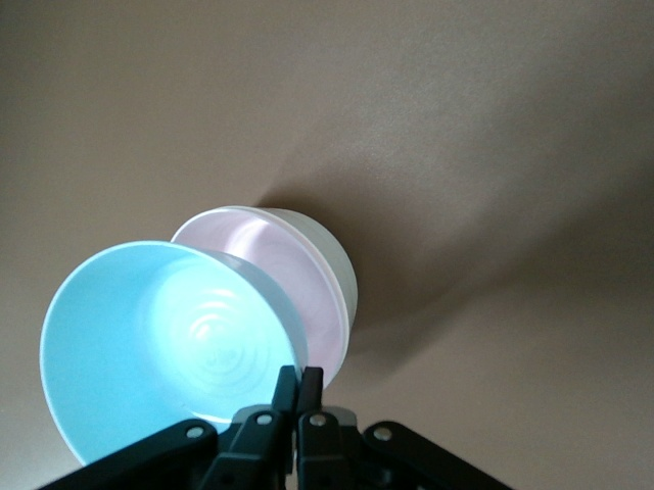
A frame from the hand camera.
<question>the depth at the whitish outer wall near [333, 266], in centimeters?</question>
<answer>Approximately 20.3 cm.</answer>
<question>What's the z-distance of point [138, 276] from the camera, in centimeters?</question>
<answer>Roughly 18.3 cm from the viewpoint.</answer>
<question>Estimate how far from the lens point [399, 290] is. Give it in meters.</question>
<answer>Maybe 0.228 m.</answer>
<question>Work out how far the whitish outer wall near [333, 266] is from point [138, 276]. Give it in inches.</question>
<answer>It comes to 3.7 in.</answer>
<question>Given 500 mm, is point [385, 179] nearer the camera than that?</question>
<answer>Yes</answer>
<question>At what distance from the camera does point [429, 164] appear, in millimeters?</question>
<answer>Close to 203 mm.</answer>
